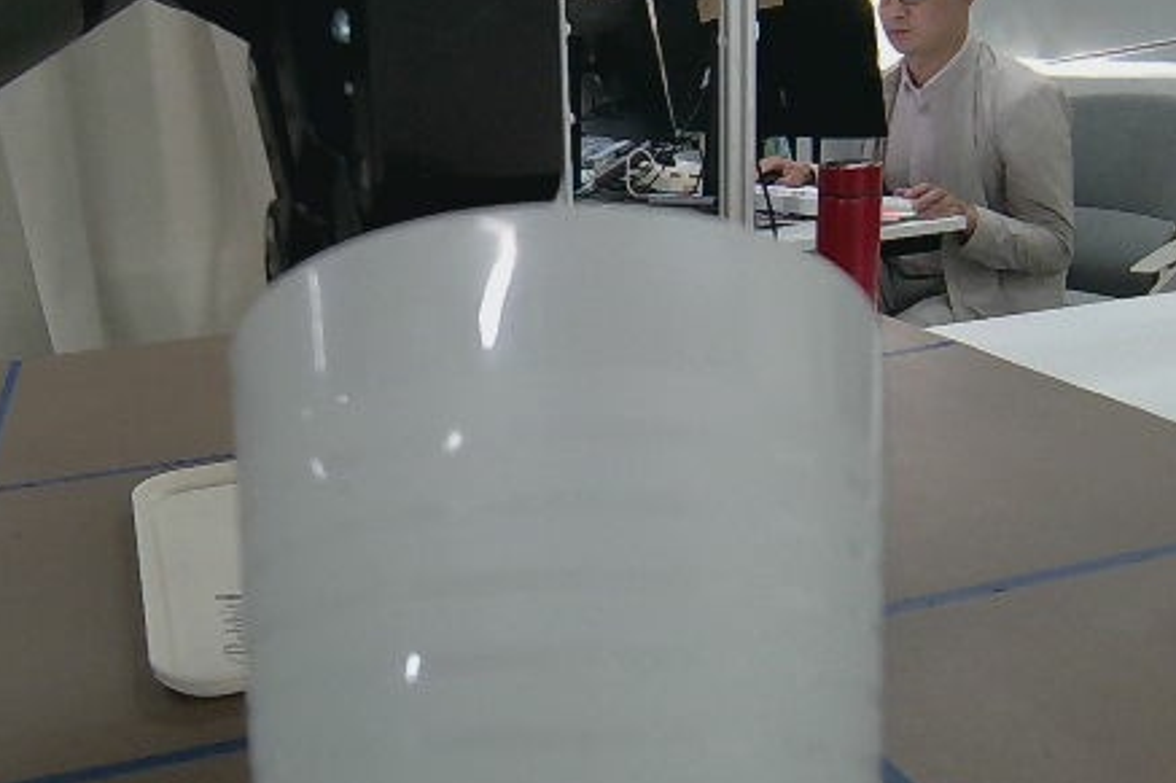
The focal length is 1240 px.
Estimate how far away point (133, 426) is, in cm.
100.3
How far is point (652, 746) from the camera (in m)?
0.131
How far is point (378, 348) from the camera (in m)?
0.141
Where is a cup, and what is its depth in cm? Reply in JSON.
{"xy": [474, 410], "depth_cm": 13.5}
